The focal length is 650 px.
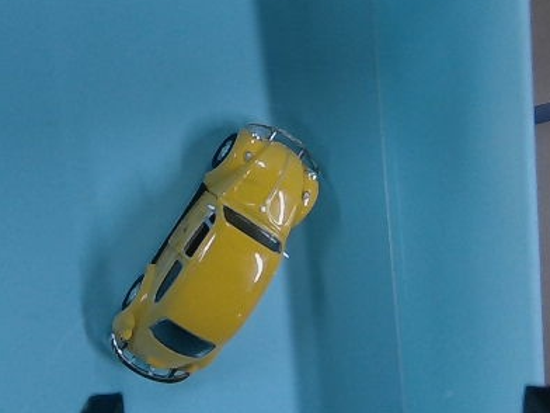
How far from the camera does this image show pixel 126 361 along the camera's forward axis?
29.3 cm

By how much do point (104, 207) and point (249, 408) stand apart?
123 mm

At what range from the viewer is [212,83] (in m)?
0.29

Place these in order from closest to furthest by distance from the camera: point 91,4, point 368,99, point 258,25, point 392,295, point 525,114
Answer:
point 525,114
point 91,4
point 258,25
point 368,99
point 392,295

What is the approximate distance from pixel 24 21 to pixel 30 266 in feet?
0.34

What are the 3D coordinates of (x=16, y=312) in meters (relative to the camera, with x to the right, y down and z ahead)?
(-0.113, 0.046, 0.287)

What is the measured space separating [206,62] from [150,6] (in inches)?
1.36

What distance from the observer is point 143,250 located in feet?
0.98

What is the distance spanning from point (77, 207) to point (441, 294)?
0.17m

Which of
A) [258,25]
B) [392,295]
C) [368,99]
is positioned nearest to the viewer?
[258,25]

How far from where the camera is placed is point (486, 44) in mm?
245

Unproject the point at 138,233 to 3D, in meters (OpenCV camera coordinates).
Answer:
(-0.062, 0.012, 0.296)

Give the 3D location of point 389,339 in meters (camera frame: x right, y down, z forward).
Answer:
(0.060, 0.069, 0.344)

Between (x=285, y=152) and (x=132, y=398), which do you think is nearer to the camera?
(x=285, y=152)

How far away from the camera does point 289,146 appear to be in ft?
1.01

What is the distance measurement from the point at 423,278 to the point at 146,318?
133 mm

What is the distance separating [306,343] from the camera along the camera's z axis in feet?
1.08

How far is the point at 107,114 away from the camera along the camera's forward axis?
28.3 cm

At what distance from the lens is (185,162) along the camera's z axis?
29.7 cm

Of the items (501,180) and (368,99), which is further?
(368,99)

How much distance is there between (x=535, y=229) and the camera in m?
0.24

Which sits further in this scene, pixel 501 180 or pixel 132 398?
pixel 132 398

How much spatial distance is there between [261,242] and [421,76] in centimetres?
10.4
